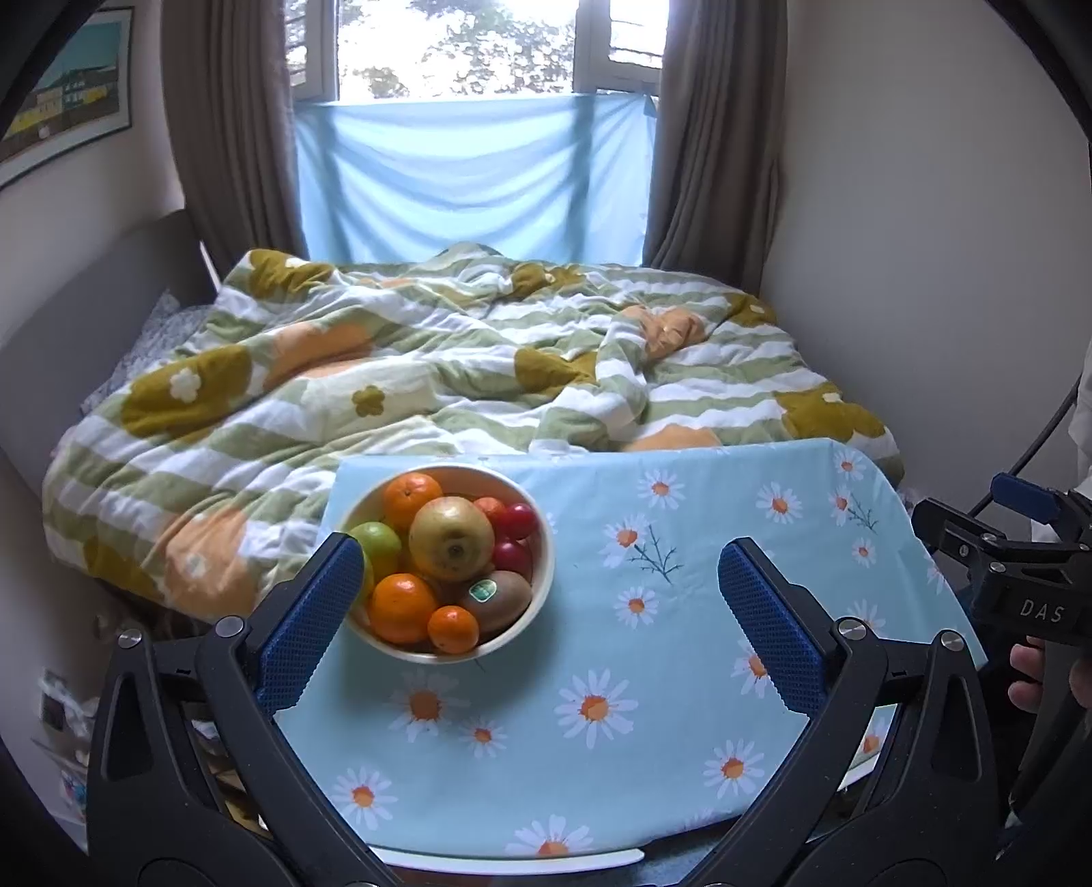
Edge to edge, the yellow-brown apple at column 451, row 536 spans 2.7 inches.
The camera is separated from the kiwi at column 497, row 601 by 11.7 inches.
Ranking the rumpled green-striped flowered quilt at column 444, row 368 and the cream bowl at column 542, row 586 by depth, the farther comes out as the rumpled green-striped flowered quilt.
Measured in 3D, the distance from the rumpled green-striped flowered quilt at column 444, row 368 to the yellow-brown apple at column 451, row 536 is 22.1 inches.
